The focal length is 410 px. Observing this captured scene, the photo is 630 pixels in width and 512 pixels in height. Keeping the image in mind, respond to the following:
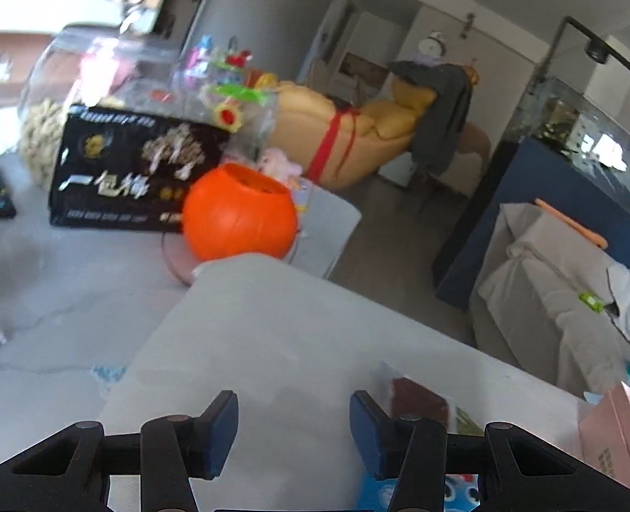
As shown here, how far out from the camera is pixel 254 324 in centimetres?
26.8

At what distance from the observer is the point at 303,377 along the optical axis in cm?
24.0

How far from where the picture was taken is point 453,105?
163.2 cm

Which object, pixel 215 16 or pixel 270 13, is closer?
pixel 215 16

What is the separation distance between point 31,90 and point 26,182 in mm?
143

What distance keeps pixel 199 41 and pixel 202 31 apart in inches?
4.18

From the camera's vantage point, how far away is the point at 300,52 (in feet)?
14.910

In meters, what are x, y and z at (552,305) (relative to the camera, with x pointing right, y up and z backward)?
(0.739, -0.133, -1.123)

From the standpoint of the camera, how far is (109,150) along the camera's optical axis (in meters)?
0.465

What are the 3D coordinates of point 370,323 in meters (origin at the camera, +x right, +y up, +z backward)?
(0.045, -0.054, -0.333)

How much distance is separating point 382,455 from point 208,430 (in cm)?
4.4

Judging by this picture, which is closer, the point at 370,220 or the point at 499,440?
the point at 499,440

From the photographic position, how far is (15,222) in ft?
1.398

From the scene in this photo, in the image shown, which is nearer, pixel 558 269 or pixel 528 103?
pixel 558 269

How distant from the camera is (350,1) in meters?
4.928

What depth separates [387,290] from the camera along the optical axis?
1.783 meters

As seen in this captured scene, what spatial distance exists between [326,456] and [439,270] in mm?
1980
